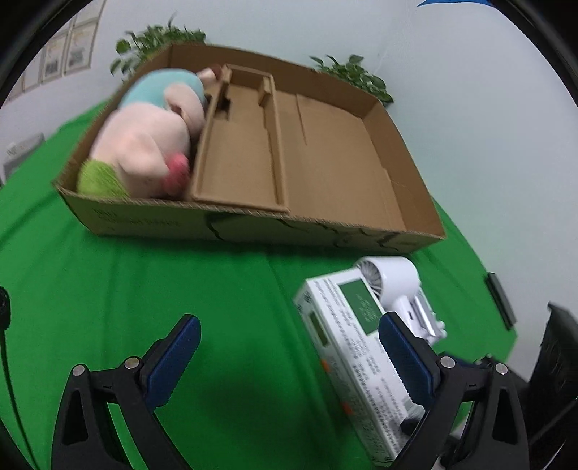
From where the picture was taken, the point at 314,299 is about seventeen centimetres away.
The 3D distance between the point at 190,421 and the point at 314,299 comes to thirteen centimetres.
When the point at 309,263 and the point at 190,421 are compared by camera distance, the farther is the point at 309,263.
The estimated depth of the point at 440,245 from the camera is forty-one centimetres.
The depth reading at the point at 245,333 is seventeen centimetres.
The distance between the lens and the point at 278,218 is eighteen centimetres.
